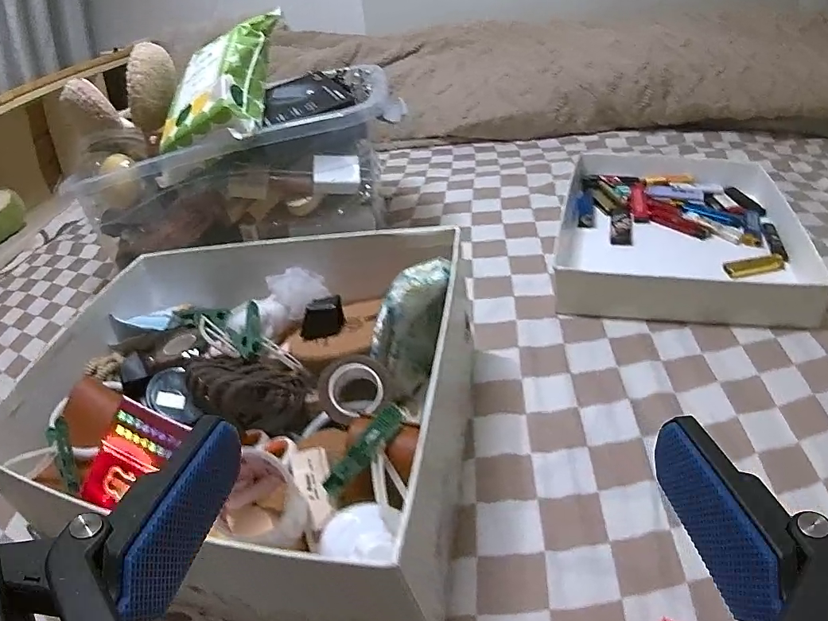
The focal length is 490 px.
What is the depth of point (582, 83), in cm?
81.4
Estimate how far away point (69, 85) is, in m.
0.379
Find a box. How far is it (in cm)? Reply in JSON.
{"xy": [280, 591], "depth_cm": 16.3}
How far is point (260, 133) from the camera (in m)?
0.399
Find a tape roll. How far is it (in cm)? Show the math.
Pixel: (355, 386)
Opposite edges: (319, 402), (389, 372)
Size in the image = sqrt((389 - 319)^2 + (402 - 372)^2) = 76 px
Physical size: about 4.2 cm
Depth = focal length * physical size / size in the image = 490 * 4.2 / 76 = 27.1 cm
